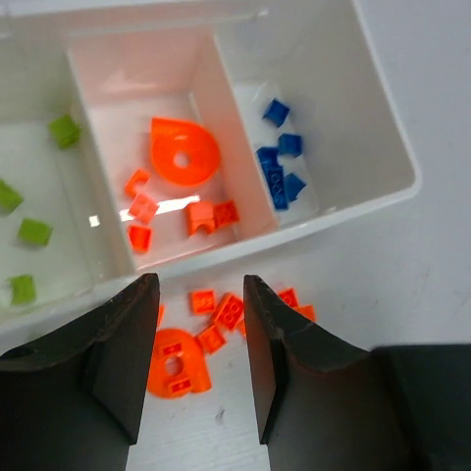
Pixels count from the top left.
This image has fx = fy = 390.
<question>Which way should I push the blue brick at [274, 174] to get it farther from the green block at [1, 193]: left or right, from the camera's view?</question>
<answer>Right.</answer>
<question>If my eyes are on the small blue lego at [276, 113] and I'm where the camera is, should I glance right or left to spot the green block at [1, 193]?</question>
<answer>Left.</answer>
